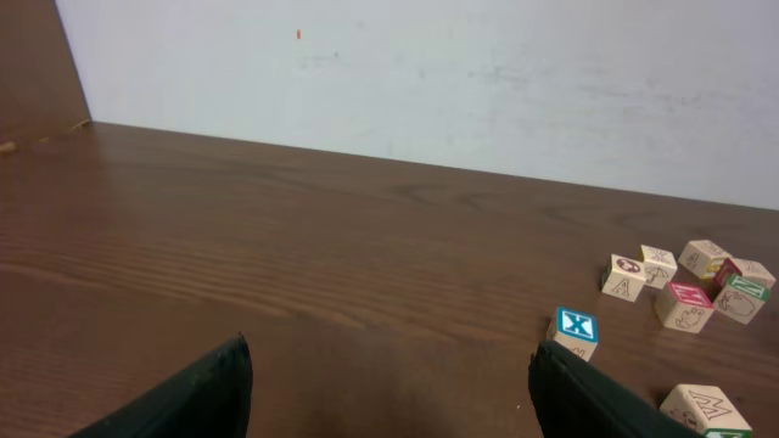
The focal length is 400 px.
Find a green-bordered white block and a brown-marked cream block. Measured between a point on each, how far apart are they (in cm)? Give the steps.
Green-bordered white block: at (743, 297), depth ≈ 36.2 cm
Brown-marked cream block: at (623, 280), depth ≈ 37.0 cm
Difference across the image ≈ 10.7 cm
Depth difference = 37.0 - 36.2 = 0.8 cm
Straight-line distance = √(difference across the image² + depth difference²) = √(10.7² + 0.8²) = 10.7 cm
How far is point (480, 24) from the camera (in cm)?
51.3
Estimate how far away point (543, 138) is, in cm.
57.7
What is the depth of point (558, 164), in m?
0.594
